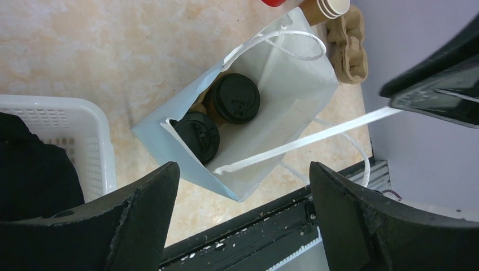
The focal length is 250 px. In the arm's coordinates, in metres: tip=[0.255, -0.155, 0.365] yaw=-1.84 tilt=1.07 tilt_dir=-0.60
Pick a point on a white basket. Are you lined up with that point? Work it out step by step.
White basket: pixel (85, 107)
Going straight down, the gripper lands at: (146, 163)
Error right in the picture ~ -0.096 m
Error up in the picture ~ 0.072 m
Picture right, in the arm's axes = (cos(yaw), sin(yaw)) = (cos(-1.84), sin(-1.84)) = (-0.266, -0.964)
Picture up, in the arm's axes = (-sin(yaw), cos(yaw)) = (0.964, -0.266)
Move = error right * picture right + error up * picture up = -0.096 * (-0.266, -0.964) + 0.072 * (0.964, -0.266) = (0.095, 0.073) m
Goal = tip + move = (0.255, -0.155) + (0.095, 0.073) = (0.350, -0.082) m
Length of the move = sqrt(0.095**2 + 0.073**2) = 0.120 m
Lined up (within 0.02 m)? 0.120 >= 0.02, so no
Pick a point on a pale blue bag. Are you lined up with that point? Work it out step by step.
Pale blue bag: pixel (294, 73)
Going straight down, the gripper lands at: (146, 163)
Error right in the picture ~ 0.163 m
Error up in the picture ~ 0.132 m
Picture right, in the arm's axes = (cos(yaw), sin(yaw)) = (cos(-1.84), sin(-1.84)) = (-0.266, -0.964)
Picture up, in the arm's axes = (-sin(yaw), cos(yaw)) = (0.964, -0.266)
Move = error right * picture right + error up * picture up = 0.163 * (-0.266, -0.964) + 0.132 * (0.964, -0.266) = (0.084, -0.192) m
Goal = tip + move = (0.255, -0.155) + (0.084, -0.192) = (0.339, -0.347) m
Length of the move = sqrt(0.084**2 + (-0.192)**2) = 0.210 m
Lined up (within 0.02 m)? 0.210 >= 0.02, so no
